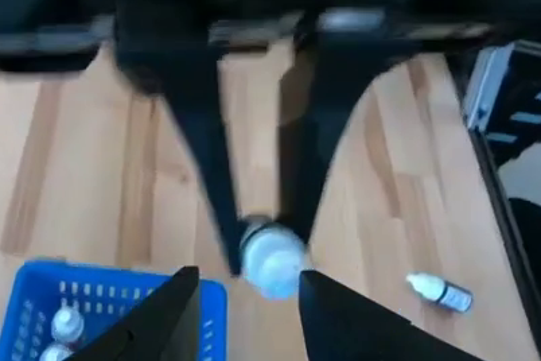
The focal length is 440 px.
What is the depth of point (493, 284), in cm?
35.8
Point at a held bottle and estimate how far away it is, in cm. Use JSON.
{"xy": [268, 256], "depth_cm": 12.4}
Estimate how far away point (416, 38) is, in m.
0.121
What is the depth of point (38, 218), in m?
0.301
